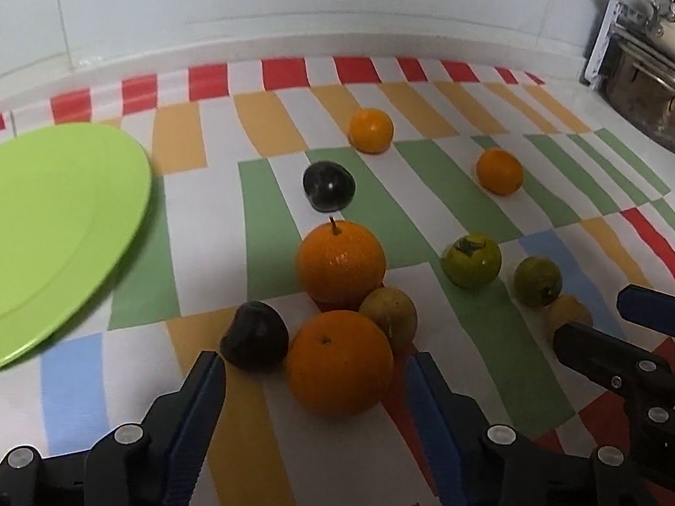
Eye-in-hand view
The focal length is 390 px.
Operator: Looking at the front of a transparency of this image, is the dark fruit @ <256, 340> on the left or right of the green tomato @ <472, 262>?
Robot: Left.
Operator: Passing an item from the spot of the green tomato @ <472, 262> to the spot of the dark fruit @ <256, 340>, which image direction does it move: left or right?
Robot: Left.
